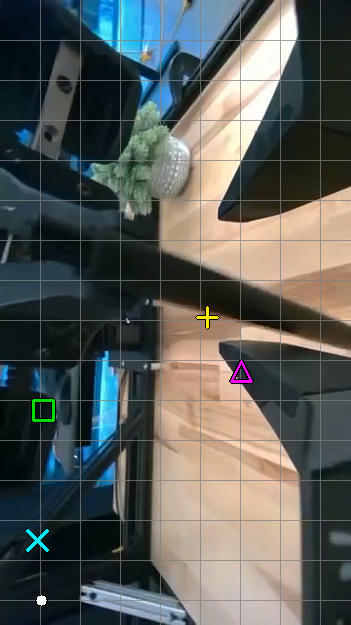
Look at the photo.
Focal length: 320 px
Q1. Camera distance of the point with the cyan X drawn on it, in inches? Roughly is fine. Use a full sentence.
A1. The point with the cyan X drawn on it sits 17 inches from the camera.

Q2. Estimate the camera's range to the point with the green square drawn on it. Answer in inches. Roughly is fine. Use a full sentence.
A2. The point with the green square drawn on it is at a depth of 5 inches.

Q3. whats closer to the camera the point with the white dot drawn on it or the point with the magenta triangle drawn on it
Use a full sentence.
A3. In this photo, of the point with the white dot drawn on it and the point with the magenta triangle drawn on it, the one closer to the camera is the point with the magenta triangle drawn on it.

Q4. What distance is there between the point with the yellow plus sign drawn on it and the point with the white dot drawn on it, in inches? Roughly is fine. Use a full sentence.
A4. The distance from the point with the yellow plus sign drawn on it to the point with the white dot drawn on it is 17 inches.

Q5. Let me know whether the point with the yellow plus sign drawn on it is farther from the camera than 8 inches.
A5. yes

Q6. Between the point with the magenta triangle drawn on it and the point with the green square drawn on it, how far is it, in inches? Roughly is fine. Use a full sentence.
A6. The distance of the point with the green square drawn on it from the point with the magenta triangle drawn on it is about 4 inches.

